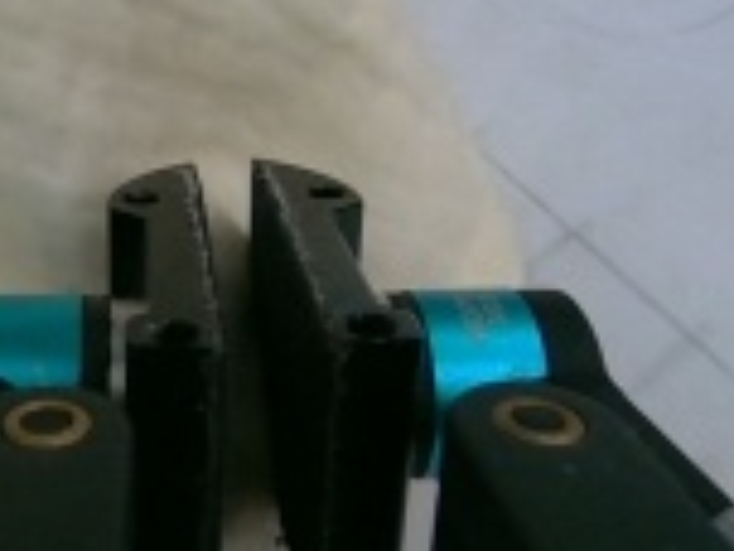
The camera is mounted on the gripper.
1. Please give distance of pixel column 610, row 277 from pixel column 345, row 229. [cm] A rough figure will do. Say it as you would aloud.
six centimetres
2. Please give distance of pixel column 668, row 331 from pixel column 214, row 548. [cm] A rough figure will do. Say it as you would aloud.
nine centimetres
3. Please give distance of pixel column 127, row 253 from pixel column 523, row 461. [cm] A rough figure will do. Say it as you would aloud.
four centimetres
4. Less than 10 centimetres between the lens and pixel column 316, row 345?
yep
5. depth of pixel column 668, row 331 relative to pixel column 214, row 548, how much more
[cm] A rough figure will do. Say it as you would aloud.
seven centimetres
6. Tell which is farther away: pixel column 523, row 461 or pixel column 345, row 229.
pixel column 345, row 229
